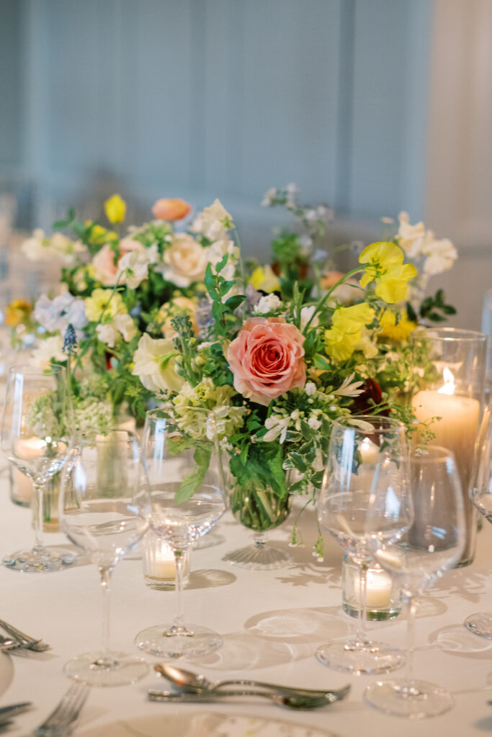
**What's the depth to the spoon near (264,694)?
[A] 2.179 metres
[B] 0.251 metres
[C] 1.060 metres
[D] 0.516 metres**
[C]

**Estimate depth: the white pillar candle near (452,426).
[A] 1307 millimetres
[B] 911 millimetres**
[A]

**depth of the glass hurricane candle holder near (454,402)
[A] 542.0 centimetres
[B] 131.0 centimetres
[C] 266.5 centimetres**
[B]

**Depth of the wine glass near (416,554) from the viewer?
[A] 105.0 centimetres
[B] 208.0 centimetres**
[A]

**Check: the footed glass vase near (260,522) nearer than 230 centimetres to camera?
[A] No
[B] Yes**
[B]

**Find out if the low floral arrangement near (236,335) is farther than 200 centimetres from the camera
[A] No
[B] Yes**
[A]

